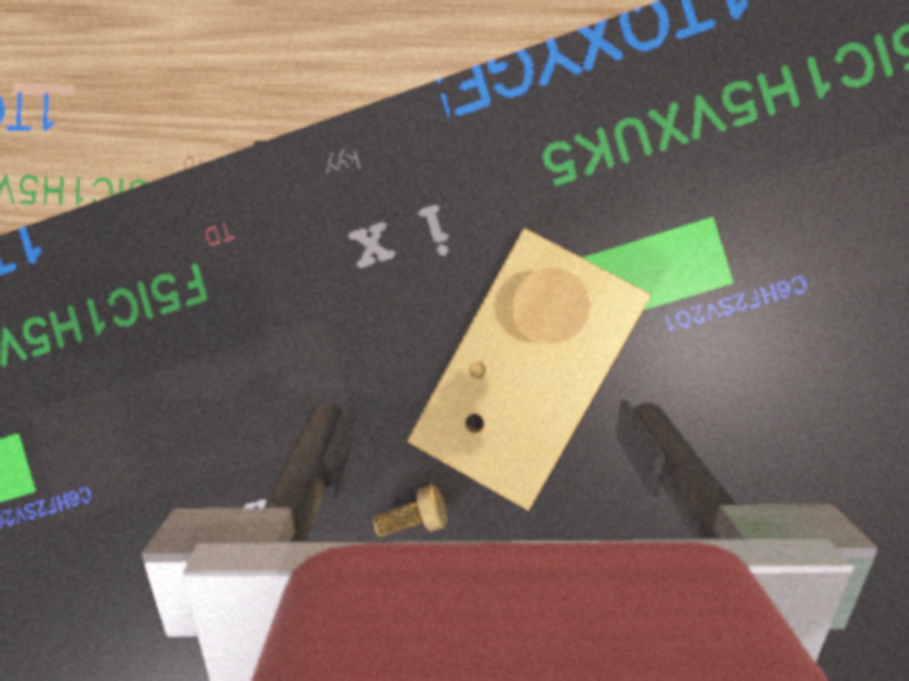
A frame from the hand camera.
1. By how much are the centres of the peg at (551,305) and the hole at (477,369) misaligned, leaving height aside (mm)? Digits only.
41
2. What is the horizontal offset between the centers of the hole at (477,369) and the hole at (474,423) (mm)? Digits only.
24
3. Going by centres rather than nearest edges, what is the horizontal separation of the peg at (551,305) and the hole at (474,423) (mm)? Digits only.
61
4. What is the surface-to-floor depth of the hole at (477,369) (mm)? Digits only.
6
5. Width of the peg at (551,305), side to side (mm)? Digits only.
31
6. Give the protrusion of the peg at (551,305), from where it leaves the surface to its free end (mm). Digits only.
16
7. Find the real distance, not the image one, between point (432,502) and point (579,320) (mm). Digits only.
101
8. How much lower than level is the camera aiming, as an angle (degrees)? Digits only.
85
